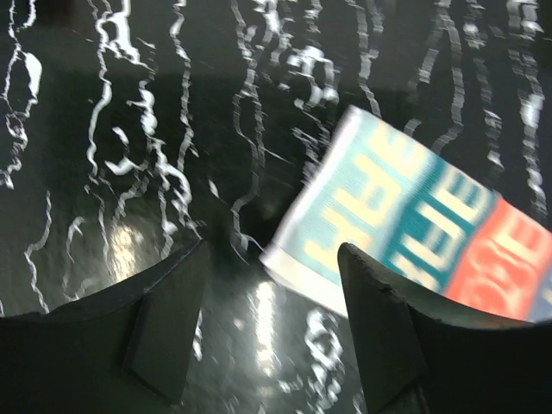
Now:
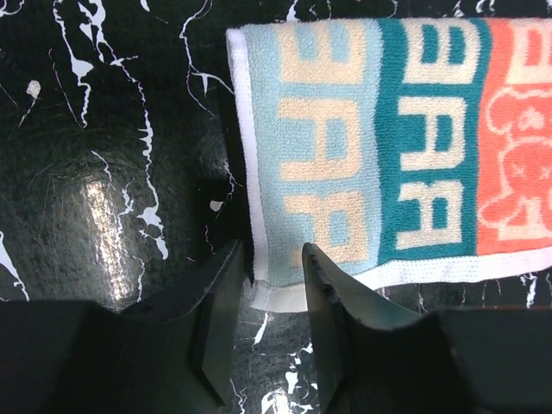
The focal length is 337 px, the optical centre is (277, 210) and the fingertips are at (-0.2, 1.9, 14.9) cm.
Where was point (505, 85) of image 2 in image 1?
[492, 240]
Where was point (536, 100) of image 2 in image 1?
[507, 263]
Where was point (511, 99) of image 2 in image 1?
[492, 251]
